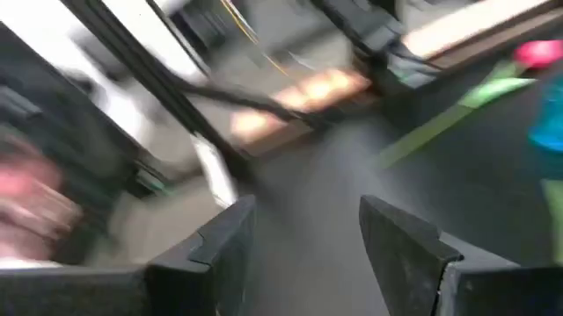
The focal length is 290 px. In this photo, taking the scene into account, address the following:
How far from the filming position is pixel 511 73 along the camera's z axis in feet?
1.530

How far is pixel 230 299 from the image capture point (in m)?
0.071

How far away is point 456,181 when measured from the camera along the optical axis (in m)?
0.404

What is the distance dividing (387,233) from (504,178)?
0.386m

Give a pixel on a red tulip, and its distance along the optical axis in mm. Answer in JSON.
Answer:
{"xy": [537, 53], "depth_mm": 459}

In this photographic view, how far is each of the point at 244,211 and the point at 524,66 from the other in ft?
1.888

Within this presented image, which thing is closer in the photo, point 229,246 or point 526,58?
point 229,246

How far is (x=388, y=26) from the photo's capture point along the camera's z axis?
472mm

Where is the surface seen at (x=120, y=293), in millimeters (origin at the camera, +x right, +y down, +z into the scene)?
(-20, 17, 35)

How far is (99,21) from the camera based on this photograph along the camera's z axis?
411mm

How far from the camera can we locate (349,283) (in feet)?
1.289

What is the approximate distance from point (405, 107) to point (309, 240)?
0.316m

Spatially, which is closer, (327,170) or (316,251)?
(316,251)

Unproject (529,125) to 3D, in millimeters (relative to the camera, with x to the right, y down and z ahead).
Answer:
(341, -46, 398)

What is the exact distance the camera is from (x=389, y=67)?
1.601 feet

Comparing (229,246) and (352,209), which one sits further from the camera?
(352,209)

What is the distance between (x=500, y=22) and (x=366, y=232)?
654 millimetres

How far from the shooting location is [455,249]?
6.5cm
